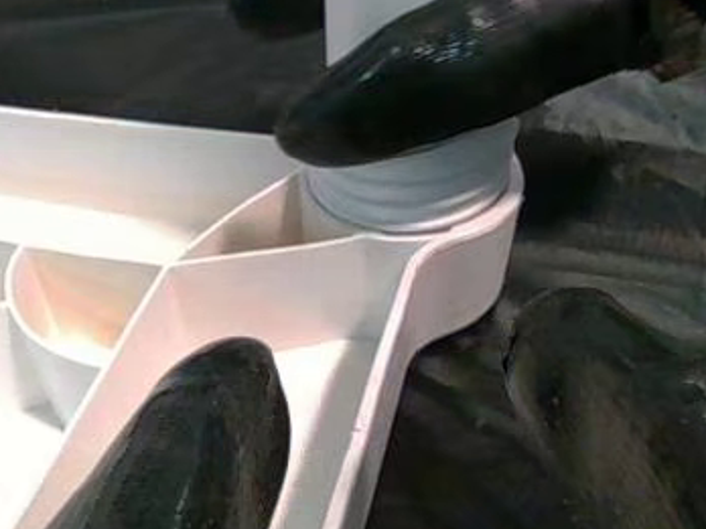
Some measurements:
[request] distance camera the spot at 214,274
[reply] 16.6 centimeters or so.
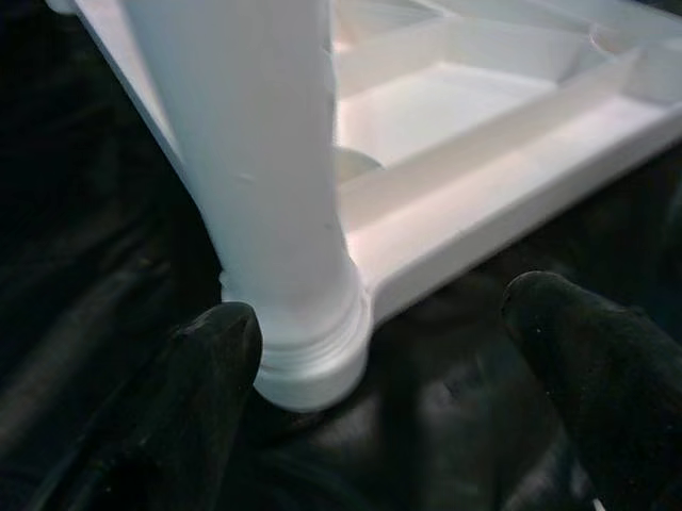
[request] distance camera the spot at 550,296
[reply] 8.6 centimeters or so.
